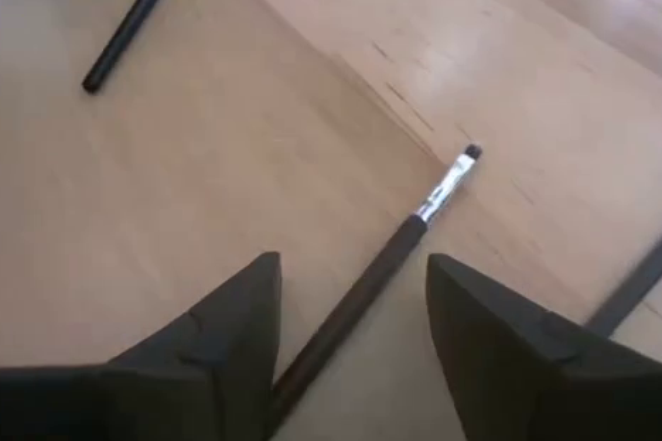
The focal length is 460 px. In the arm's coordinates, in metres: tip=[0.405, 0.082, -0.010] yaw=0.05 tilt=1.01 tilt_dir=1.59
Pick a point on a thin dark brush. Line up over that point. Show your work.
Thin dark brush: at (410, 243)
Going straight down, the gripper lands at: (355, 281)
Offset right in the picture ≈ 0.016 m
Offset up in the picture ≈ 0.012 m
Picture right, in the arm's axes = (cos(yaw), sin(yaw)) = (cos(0.05), sin(0.05)) = (0.999, 0.050)
Picture up, in the arm's axes = (-sin(yaw), cos(yaw)) = (-0.050, 0.999)
Move = offset right × picture right + offset up × picture up = 0.016 × (0.999, 0.050) + 0.012 × (-0.050, 0.999) = (0.015, 0.013) m
Target = tip + move = (0.405, 0.082) + (0.015, 0.013) = (0.420, 0.095) m
Length of the move = √(0.015² + 0.013²) = 0.01985 m
Lined up before moving (within 0.02 m)? 0.01985 < 0.02, so yes
